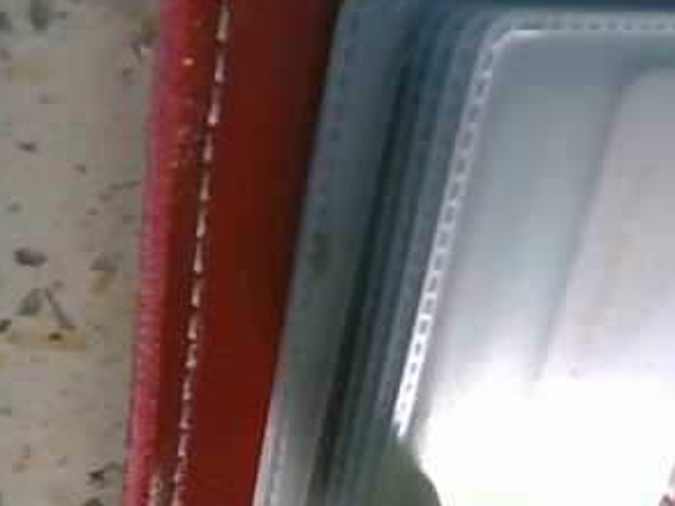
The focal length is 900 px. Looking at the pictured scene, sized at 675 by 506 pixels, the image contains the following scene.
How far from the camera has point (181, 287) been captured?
68 millimetres

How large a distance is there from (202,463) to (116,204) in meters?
0.023

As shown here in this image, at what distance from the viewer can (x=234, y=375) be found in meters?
0.075

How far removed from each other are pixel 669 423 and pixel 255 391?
0.194ft

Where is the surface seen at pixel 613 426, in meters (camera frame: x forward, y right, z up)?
(0.101, 0.032, -0.020)

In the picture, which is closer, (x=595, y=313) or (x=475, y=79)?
(x=475, y=79)

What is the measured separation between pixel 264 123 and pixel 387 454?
3.3 cm

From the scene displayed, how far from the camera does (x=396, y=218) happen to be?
70 mm

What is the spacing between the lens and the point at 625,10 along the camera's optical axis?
7.0 cm

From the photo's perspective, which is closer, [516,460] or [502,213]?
[502,213]

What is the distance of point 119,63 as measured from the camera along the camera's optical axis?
2.54 inches

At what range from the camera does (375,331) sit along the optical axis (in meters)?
0.075

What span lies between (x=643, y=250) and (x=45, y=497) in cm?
5.9

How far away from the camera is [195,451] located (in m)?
0.077

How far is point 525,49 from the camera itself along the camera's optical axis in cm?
6.4

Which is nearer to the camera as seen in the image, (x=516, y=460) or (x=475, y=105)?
(x=475, y=105)

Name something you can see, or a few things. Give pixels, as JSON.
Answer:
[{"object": "greyish clear pockets", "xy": [502, 211]}]

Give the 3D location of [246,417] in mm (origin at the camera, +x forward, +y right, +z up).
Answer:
(78, -7, -14)
